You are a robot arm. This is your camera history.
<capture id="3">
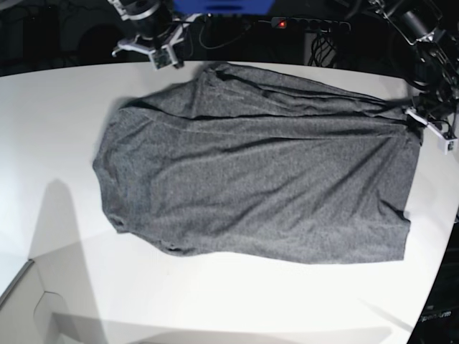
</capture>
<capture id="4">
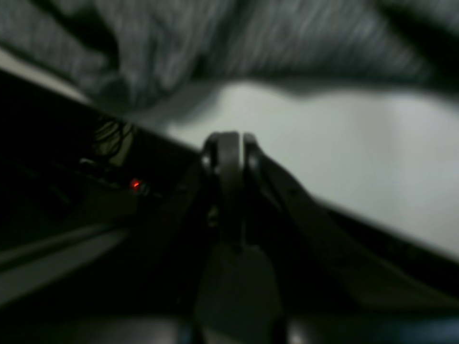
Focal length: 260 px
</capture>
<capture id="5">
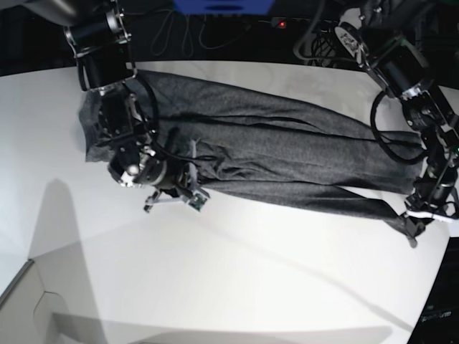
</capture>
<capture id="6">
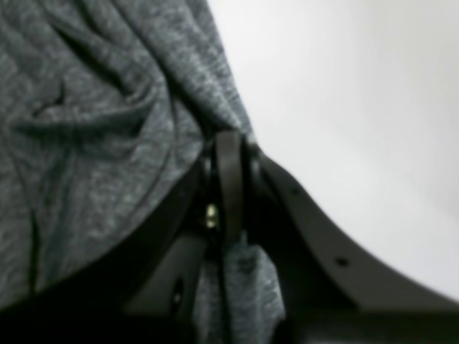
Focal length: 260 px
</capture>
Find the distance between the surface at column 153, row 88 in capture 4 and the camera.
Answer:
Roughly 13.1 cm from the viewpoint.
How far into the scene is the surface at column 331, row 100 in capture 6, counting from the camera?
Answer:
The surface at column 331, row 100 in capture 6 sits about 14.2 cm away.
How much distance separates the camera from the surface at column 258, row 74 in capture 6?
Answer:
About 13.5 cm from the camera.
